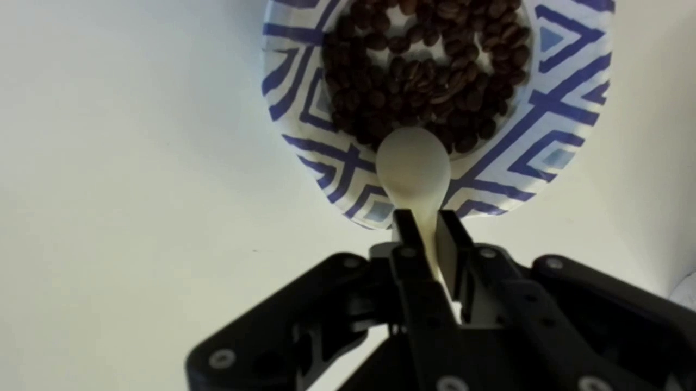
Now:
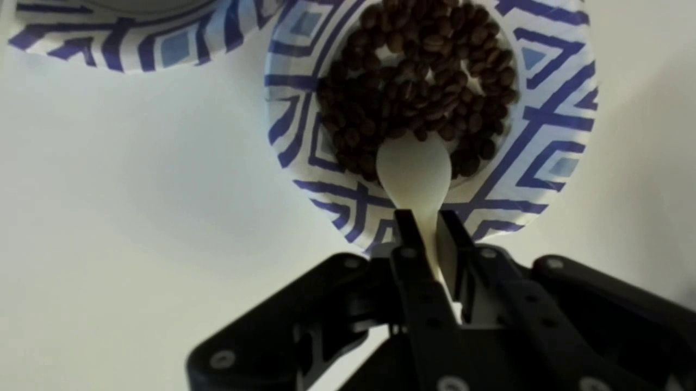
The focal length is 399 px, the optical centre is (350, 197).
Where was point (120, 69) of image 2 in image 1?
out of view
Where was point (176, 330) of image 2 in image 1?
[197, 226]
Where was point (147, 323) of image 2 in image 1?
[168, 217]
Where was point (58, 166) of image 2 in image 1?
[79, 45]
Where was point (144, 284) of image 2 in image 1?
[166, 178]
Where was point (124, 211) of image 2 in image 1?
[145, 99]
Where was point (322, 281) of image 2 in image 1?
on the gripper
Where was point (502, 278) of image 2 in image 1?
on the gripper
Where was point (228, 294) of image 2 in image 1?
[248, 194]
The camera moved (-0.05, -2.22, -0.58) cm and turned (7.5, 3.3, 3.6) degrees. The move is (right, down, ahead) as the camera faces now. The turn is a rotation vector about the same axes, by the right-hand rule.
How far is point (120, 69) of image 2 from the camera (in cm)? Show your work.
Same point in image 1: out of view, so can't triangulate
Depth: about 14.1 cm
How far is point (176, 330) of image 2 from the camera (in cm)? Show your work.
Same point in image 1: (197, 226)
Lens distortion: small
With the camera's turn undone = (197, 226) rotated by (-7.5, -3.3, -3.6) degrees = (170, 292)
Disparity in y = 292 - 330 = -38 px
Pixels from centre = 292 - 197 = 95 px
Depth = (focal length * move down - pixels from centre * move ahead) / disparity = (399 * (-2.22) - 95 * (-0.58)) / (-38) = (-885.78 - (-55.1)) / (-38) = -830.68 / (-38) = 21.9 cm
